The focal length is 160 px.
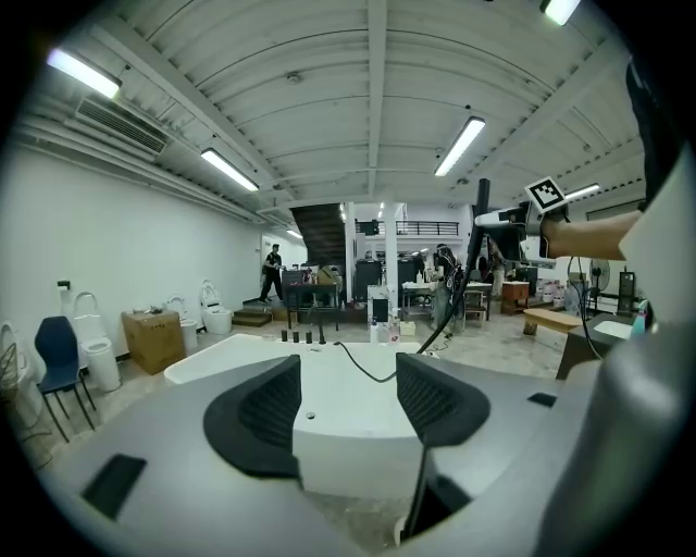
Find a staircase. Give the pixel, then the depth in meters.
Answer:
(320, 226), 4.338 meters

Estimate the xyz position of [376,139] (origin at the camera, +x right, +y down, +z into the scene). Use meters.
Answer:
(0.349, -1.700, 1.642)

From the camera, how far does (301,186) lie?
120.29 inches

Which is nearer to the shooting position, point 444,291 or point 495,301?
point 444,291

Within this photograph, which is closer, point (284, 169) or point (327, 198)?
point (284, 169)

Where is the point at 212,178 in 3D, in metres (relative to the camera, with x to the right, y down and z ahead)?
(-2.476, -1.812, 2.199)

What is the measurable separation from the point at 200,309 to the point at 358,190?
12.911ft

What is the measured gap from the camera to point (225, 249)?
10.394 feet

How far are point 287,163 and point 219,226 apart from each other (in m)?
2.073

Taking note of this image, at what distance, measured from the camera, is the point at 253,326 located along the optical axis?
3.002 m

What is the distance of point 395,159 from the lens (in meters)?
2.228

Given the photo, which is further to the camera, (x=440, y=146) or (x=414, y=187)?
(x=414, y=187)

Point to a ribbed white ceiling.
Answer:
(371, 98)

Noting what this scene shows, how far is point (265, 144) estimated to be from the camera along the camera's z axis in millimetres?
1733

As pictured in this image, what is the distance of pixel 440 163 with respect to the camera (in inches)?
71.36

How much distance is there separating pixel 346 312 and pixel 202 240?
10.585 feet

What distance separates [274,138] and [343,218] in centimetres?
260.9

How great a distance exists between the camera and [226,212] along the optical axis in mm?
3017

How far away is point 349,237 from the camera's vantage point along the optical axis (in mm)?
3706
